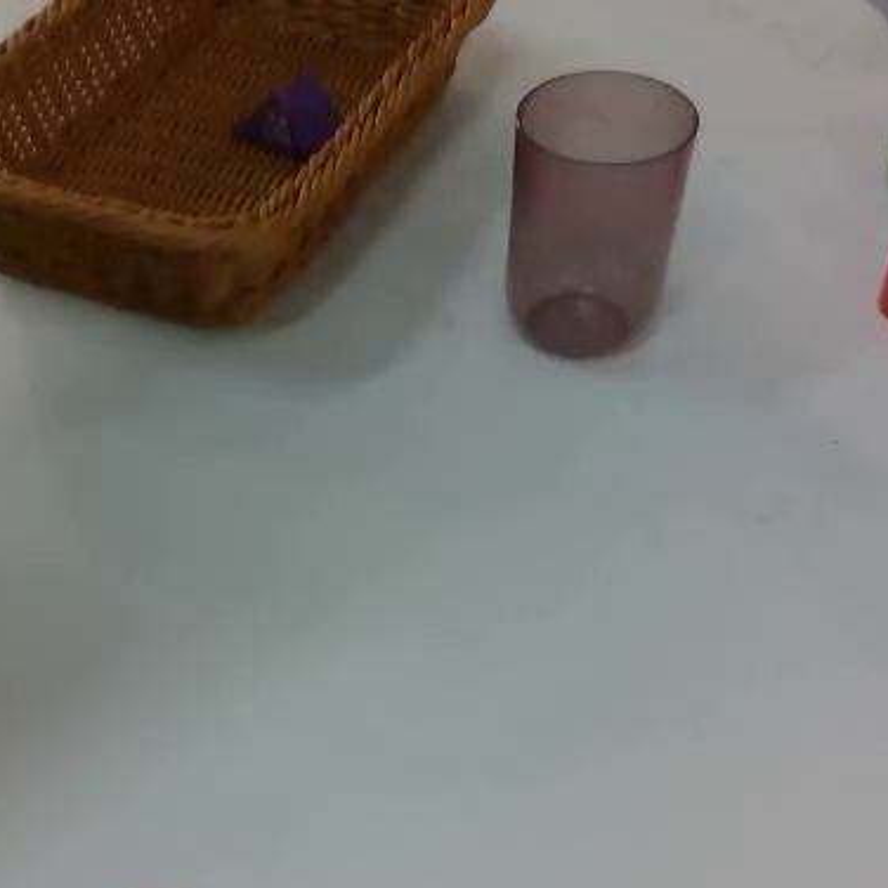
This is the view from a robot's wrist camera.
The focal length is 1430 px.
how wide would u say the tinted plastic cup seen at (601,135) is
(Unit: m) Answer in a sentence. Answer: The estimated width of the tinted plastic cup seen at (601,135) is 0.063 m.
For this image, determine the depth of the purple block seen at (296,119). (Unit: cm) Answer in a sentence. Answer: The range from the camera to the purple block seen at (296,119) is 71.0 cm.
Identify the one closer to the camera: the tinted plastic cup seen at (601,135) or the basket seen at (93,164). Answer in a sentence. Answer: Comparing the tinted plastic cup seen at (601,135) and the basket seen at (93,164), the smaller distance from the camera belongs to the tinted plastic cup.
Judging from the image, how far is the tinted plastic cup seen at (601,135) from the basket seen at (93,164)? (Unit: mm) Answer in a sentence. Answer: Measured in 3D, the distance from the tinted plastic cup seen at (601,135) to the basket seen at (93,164) is 270 mm.
